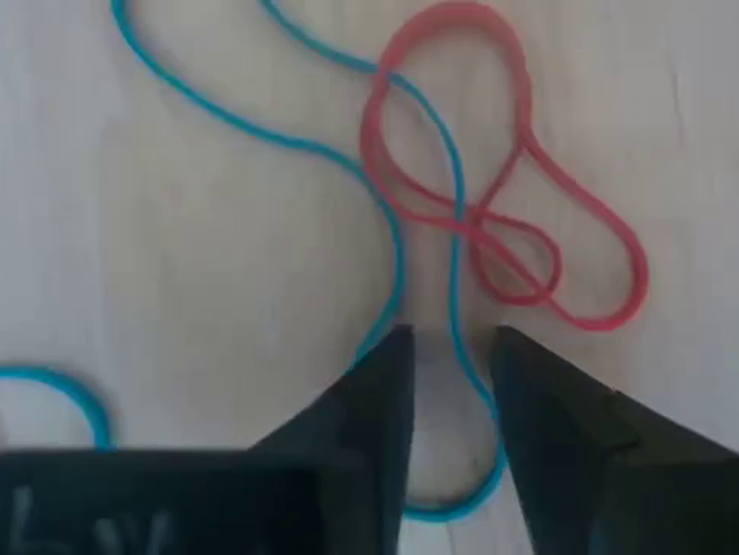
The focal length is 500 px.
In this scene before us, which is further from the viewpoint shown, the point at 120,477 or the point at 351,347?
the point at 351,347

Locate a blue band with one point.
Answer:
[396, 232]

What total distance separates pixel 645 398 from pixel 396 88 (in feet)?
0.27

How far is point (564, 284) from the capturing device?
9.9 cm

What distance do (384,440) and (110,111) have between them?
0.08 metres

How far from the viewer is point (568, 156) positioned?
0.10 m

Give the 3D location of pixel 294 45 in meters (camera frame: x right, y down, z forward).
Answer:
(-0.014, -0.045, 0.099)

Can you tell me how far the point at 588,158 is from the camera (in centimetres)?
9.6

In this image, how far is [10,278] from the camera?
108mm

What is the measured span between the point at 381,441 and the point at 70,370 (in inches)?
3.01

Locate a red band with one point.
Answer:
(587,293)

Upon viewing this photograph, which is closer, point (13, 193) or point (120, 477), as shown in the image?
point (120, 477)

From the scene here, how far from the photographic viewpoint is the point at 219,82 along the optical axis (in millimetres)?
101

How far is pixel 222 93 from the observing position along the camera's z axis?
101 millimetres

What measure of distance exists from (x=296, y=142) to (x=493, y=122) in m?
0.04

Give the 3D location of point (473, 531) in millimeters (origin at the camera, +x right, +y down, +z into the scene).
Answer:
(22, 54, 105)

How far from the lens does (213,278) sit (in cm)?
10.4

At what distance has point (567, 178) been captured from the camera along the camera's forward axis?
97 mm
